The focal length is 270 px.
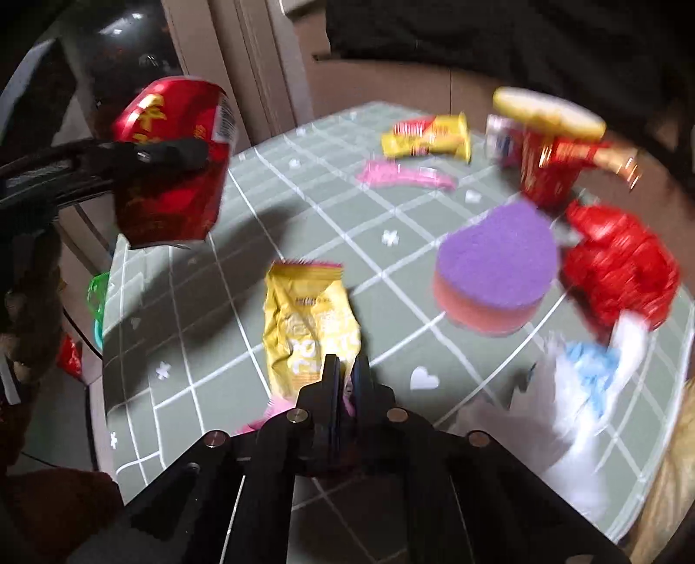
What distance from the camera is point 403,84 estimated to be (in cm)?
35.7

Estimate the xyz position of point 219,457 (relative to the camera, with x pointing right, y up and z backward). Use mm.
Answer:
(-36, -46, -59)

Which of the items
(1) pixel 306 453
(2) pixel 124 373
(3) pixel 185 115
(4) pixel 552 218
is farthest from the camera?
(4) pixel 552 218

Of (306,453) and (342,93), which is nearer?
(306,453)

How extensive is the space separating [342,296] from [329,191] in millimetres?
141

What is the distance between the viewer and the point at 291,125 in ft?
2.21

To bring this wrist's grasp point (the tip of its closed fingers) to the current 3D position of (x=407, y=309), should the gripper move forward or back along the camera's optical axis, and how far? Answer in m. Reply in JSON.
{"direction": "forward", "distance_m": 0.028}

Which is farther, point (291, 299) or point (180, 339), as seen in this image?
point (180, 339)

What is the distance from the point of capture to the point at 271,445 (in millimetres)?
65

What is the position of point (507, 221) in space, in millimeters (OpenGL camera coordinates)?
(105, 47, -148)

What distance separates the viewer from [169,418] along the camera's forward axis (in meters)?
0.13

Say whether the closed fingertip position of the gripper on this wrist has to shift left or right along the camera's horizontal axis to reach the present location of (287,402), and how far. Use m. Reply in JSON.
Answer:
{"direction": "left", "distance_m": 0.032}

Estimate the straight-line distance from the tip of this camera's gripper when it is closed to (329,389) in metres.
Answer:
0.03

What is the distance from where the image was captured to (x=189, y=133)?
0.356 ft

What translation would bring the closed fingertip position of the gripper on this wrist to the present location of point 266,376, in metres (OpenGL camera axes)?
(-0.047, -0.012, -0.016)

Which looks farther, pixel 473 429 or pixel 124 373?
pixel 124 373

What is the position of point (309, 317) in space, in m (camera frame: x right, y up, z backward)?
(-0.020, -0.013, -0.144)

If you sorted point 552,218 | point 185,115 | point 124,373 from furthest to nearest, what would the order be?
point 552,218 → point 124,373 → point 185,115

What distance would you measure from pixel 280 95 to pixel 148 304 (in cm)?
69.6

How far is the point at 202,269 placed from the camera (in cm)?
20.8

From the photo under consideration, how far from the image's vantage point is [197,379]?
14.8 cm

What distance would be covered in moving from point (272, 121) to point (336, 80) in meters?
0.25

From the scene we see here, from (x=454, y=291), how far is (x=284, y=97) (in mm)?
764

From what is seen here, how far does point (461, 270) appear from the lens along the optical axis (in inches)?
5.21

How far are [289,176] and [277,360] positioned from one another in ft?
0.74

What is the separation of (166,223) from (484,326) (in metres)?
0.18

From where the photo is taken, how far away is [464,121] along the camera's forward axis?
0.26m
